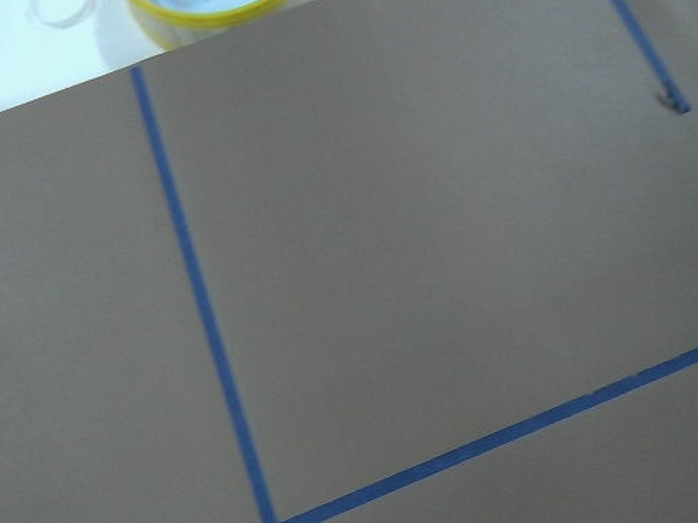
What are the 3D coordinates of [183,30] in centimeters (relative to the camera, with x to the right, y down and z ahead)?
(-13.5, -18.9, 55.9)

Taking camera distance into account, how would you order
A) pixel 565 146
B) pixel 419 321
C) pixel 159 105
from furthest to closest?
pixel 159 105 → pixel 565 146 → pixel 419 321

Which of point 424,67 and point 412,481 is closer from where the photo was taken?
point 412,481

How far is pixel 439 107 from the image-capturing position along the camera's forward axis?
0.521 m

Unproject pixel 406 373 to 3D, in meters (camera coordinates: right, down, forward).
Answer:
(0.040, 0.078, 0.455)

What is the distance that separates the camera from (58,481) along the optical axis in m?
0.452

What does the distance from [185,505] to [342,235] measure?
21.6cm

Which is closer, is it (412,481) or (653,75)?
(412,481)

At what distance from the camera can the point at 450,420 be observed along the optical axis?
17.40 inches

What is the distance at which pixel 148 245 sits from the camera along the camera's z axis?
503 millimetres

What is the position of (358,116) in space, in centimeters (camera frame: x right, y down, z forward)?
(0.8, -11.3, 52.4)

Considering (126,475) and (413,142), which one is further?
(413,142)

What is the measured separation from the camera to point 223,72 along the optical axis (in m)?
0.547

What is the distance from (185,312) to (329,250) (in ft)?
0.374

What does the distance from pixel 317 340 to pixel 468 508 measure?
153 mm

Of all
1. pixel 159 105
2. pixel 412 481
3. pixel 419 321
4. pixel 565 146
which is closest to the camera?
pixel 412 481

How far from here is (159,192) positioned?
0.516 m

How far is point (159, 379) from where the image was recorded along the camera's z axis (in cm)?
46.9

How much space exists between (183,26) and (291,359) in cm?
29.1

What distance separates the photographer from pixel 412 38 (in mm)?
544

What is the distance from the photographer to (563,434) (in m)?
0.432

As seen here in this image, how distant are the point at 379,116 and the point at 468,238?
0.122 meters

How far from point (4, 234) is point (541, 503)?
0.437m
